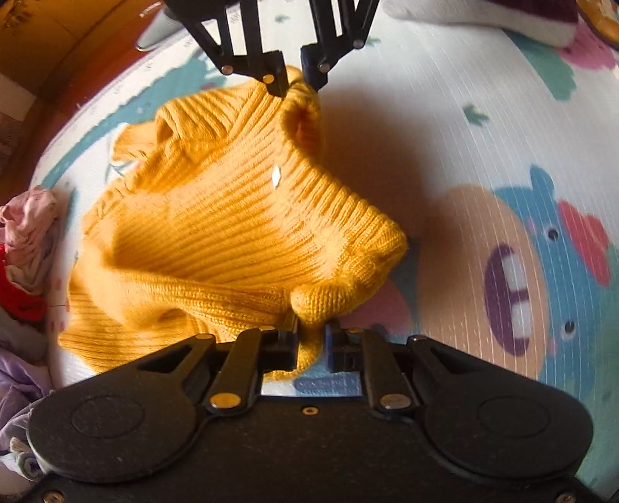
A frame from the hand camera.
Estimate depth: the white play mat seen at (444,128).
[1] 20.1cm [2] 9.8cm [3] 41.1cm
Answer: [1] 20.1cm
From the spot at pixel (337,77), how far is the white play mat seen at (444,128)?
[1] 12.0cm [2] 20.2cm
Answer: [1] 12.0cm
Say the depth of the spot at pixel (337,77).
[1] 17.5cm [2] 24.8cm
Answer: [2] 24.8cm
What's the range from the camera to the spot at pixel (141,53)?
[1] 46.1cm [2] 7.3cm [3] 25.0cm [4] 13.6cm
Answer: [1] 46.1cm
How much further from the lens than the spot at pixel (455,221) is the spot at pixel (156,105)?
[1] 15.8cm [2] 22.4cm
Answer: [1] 15.8cm
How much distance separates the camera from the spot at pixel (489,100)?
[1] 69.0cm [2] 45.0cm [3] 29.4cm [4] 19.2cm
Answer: [4] 19.2cm
